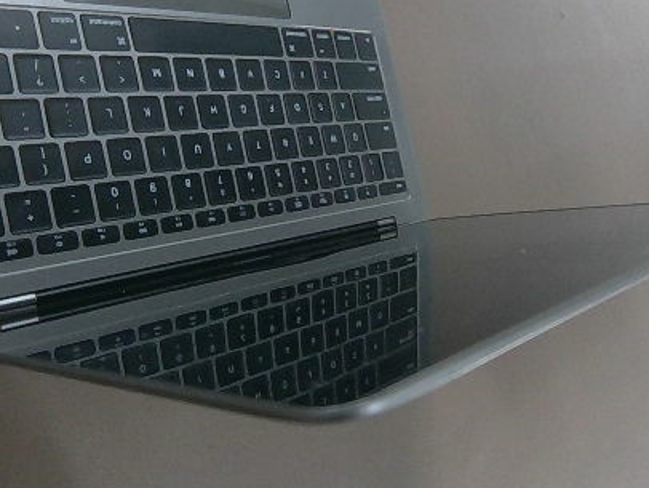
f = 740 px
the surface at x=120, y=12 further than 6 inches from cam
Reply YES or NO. YES.
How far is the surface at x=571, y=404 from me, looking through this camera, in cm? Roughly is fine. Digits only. 57
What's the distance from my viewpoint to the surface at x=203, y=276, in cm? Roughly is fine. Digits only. 34
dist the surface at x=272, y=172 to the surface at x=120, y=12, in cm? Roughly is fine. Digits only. 11
